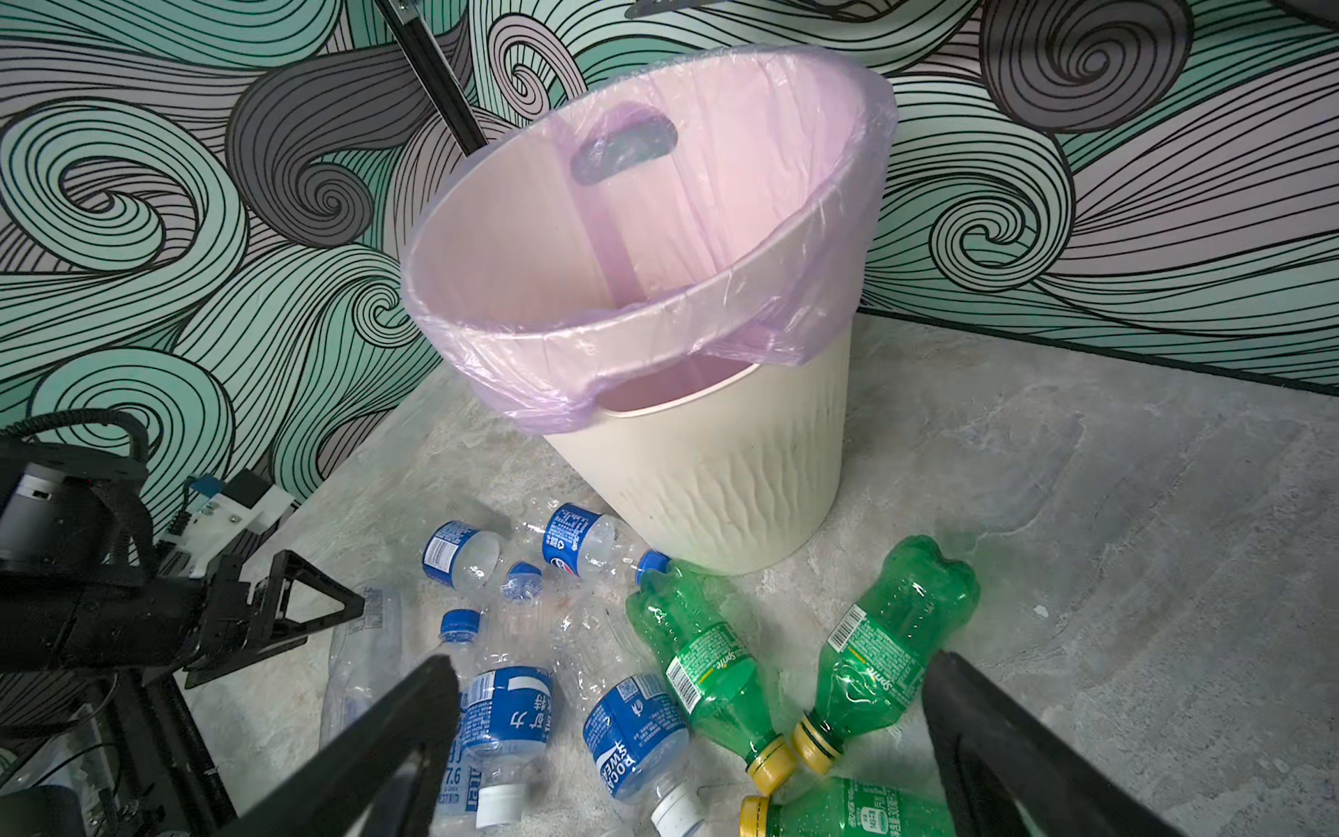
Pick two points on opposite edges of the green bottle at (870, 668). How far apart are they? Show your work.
Physical size ~ 15.5 cm
Edge pixels: (805, 760), (948, 560)
Size in pixels = sqrt((948 - 805)**2 + (760 - 560)**2) = 246 px
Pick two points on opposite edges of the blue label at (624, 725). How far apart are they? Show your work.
Physical size ~ 4.5 cm
Edge pixels: (600, 701), (651, 752)
Size in pixels = sqrt((651 - 600)**2 + (752 - 701)**2) = 72 px
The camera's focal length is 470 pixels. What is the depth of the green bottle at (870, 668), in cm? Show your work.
Distance = focal length * physical size / size in pixels = 470 * 15.5 / 246 = 29.6 cm
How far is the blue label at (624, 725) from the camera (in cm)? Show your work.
Distance = focal length * physical size / size in pixels = 470 * 4.5 / 72 = 29.4 cm
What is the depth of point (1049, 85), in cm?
36.1
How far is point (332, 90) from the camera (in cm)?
59.5
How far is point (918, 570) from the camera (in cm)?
31.8
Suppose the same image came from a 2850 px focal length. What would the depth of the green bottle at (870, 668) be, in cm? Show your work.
Distance = focal length * physical size / size in pixels = 2850 * 15.5 / 246 = 179.6 cm
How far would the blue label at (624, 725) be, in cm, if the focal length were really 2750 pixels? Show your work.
Distance = focal length * physical size / size in pixels = 2750 * 4.5 / 72 = 171.9 cm
